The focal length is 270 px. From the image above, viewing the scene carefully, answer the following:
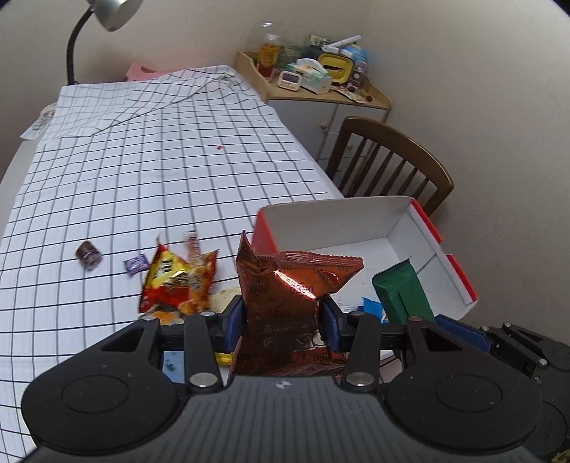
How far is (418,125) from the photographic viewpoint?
3.051 ft

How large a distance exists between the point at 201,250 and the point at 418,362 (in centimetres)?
37.2

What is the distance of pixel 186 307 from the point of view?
0.307 meters

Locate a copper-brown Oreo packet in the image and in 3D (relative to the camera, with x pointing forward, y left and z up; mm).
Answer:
(285, 296), at (124, -2, -28)

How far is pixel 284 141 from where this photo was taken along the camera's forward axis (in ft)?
2.126

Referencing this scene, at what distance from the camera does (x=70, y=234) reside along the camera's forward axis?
34.9 cm

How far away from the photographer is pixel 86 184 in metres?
0.422

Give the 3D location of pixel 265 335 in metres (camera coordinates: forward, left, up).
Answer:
(0.126, 0.008, -0.049)

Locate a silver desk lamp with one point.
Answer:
[107,15]

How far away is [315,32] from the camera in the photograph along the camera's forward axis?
36.22 inches

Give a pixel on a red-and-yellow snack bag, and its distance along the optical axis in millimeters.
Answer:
(177, 281), 296 millimeters

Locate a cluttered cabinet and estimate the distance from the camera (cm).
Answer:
(320, 89), 87.4 cm

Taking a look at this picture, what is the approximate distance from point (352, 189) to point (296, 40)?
0.700m

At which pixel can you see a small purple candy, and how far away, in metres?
[136, 265], 0.344 metres

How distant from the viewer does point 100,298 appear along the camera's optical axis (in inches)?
12.03

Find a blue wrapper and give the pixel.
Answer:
(372, 308)

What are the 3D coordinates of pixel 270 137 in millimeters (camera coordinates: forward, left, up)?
(647, 29, 255)

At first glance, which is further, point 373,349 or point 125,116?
point 125,116

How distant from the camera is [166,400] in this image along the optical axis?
50 mm

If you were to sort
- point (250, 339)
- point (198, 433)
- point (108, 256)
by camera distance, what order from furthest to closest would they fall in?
1. point (108, 256)
2. point (250, 339)
3. point (198, 433)

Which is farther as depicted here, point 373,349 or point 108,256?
point 108,256

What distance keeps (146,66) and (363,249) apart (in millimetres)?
996

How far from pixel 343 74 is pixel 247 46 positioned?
43.2cm
